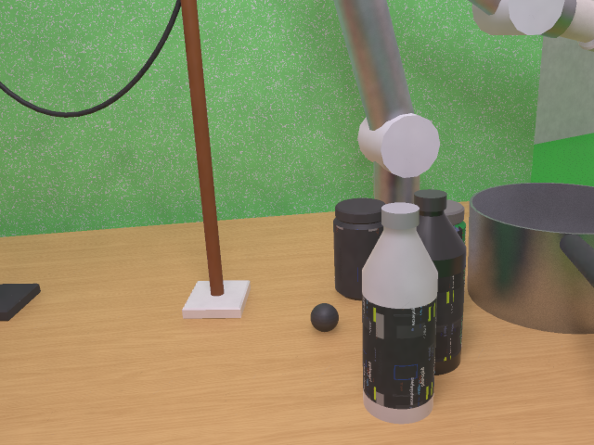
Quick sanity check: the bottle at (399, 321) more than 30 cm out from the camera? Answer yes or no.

Yes.

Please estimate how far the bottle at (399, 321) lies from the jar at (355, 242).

~23.2 cm.

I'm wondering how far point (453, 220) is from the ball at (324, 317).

~17.2 cm.

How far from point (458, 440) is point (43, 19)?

~90.2 cm.

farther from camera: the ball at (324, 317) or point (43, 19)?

Point (43, 19).

